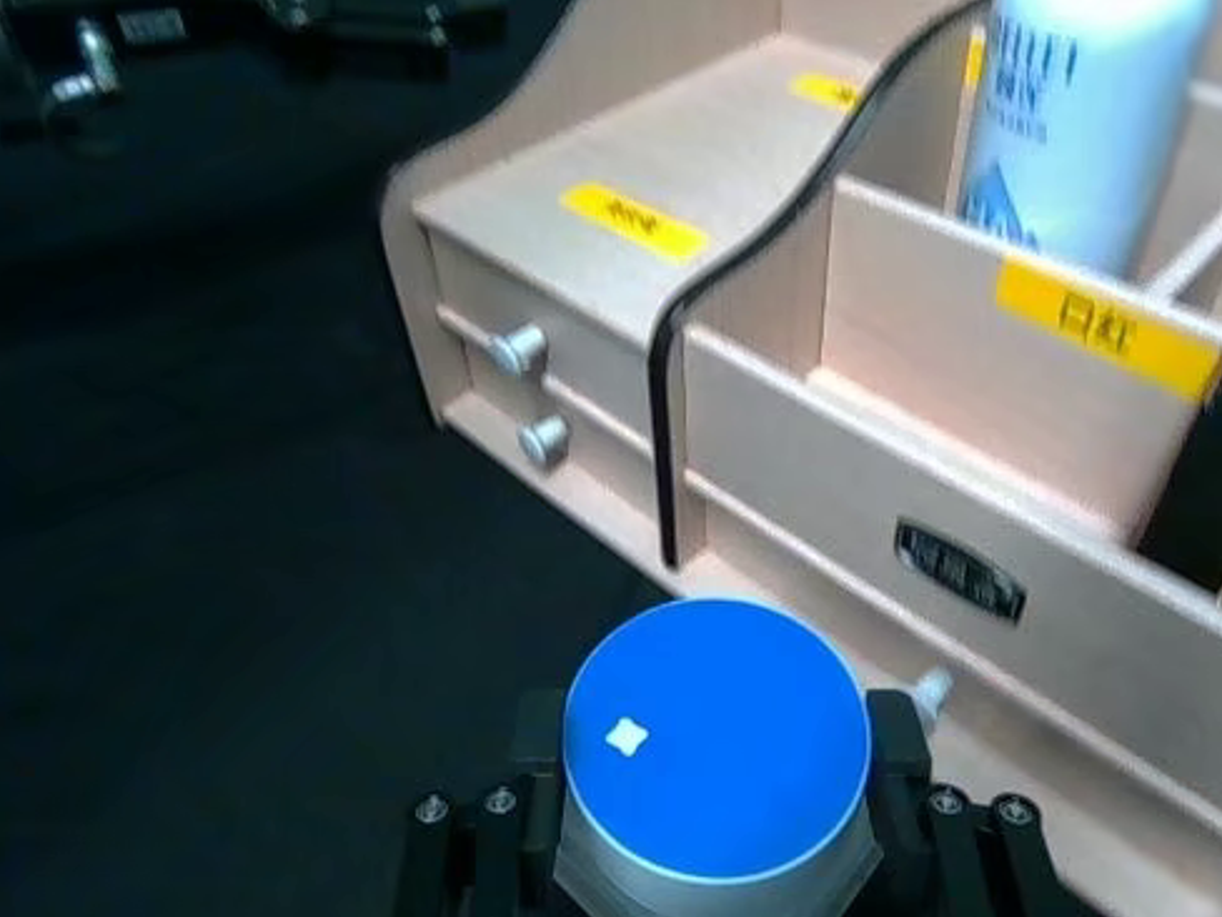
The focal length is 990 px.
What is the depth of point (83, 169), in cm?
50.0
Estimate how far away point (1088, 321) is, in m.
0.22
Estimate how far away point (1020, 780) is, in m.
0.23
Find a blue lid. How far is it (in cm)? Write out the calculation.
Position in the image: (717, 730)
Edges: (564, 740), (870, 740)
Size in pixels = 870 - 564 = 306 px
Actual size ≈ 4.7 cm
Distance = focal length × actual size / size in pixels = 990 × 4.7 / 306 = 15.2 cm
